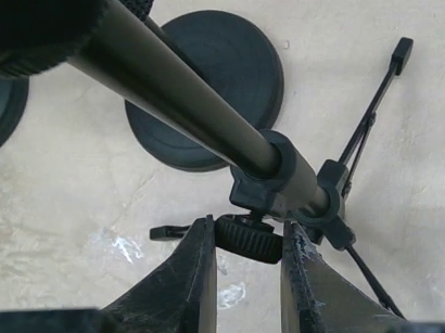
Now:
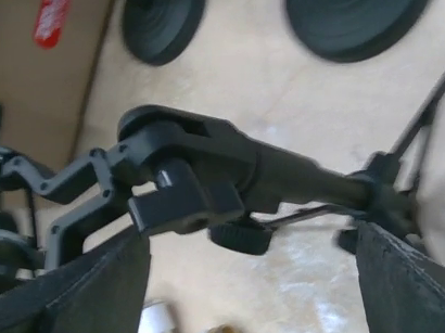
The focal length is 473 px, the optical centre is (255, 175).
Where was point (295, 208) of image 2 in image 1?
hidden
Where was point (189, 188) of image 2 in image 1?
moved
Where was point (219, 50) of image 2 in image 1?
[48, 149]
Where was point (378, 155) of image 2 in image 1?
moved
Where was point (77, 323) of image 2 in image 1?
on the gripper
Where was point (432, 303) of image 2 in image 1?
on the gripper
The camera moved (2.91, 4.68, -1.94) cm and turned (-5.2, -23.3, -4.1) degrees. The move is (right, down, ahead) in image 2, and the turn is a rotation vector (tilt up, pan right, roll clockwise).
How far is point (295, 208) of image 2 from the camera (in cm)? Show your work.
Match in image 1: hidden, so can't triangulate
Depth by eye: about 32.2 cm
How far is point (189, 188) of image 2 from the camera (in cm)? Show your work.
Match in image 1: it moved, so can't triangulate
Depth by eye: about 12.4 cm
